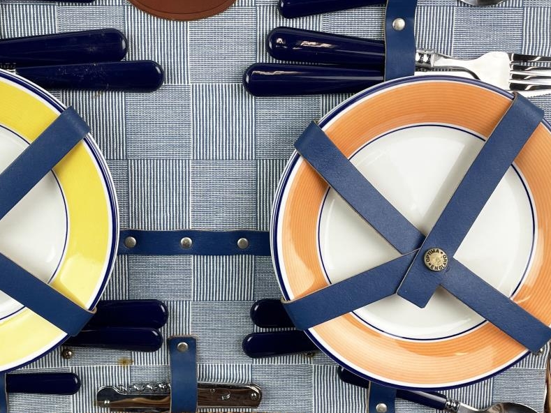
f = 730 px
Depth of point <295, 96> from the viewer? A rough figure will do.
46 cm or so.
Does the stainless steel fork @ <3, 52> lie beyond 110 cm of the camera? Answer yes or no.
no
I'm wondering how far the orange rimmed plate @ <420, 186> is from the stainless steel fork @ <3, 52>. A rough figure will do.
It's about 27 cm.
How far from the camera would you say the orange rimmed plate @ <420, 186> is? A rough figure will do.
Somewhere near 45 cm.
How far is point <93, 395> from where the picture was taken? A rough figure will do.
Estimated at 51 cm.
